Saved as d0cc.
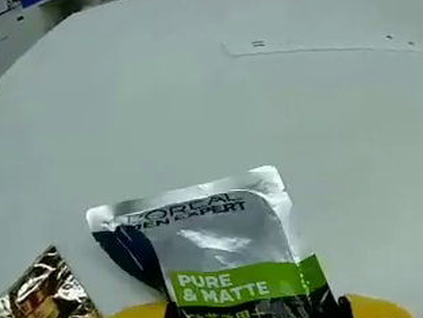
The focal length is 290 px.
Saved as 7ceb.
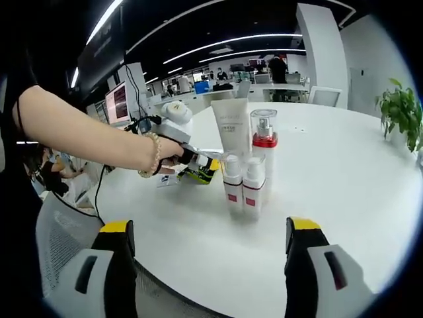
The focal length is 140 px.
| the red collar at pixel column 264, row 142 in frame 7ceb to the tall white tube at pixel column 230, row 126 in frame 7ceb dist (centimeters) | 6.1 |
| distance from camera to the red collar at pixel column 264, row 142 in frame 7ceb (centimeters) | 19.0 |
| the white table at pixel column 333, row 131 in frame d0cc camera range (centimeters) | 19.5 |
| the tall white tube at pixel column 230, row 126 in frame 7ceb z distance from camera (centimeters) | 21.6 |
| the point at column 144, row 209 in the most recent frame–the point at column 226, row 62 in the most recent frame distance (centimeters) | 619.0 |
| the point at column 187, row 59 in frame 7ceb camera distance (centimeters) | 466.9 |
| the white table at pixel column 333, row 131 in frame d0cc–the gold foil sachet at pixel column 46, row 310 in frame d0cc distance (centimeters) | 22.3 |
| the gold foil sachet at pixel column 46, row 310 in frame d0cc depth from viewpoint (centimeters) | 12.5 |
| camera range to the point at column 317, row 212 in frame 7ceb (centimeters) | 18.9 |
